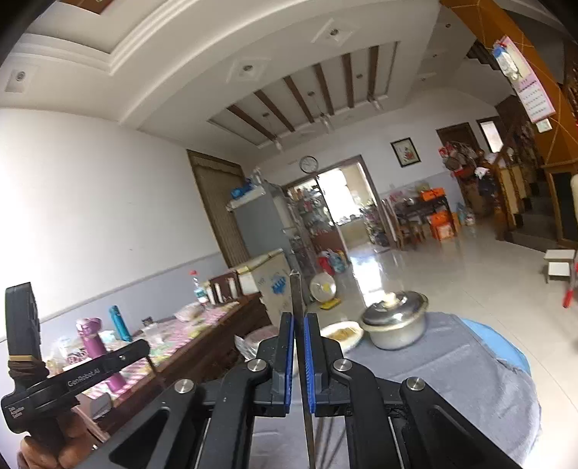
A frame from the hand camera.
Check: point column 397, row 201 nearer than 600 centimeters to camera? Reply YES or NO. YES.
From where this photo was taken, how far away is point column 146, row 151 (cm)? About 208.4 centimeters.
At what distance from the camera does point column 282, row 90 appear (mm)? About 2706 millimeters.
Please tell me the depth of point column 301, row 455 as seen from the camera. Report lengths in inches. About 12.2 inches.
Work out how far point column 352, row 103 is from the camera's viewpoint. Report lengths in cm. About 356.8 centimeters.
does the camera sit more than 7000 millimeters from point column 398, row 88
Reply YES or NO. NO.
